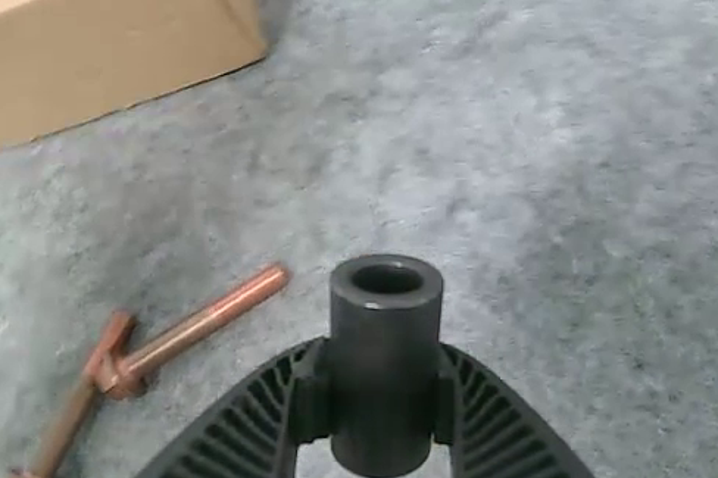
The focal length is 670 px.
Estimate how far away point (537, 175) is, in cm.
23.6
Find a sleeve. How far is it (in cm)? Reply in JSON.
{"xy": [384, 339], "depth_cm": 11.1}
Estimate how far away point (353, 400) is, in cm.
11.8
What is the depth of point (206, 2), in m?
0.25
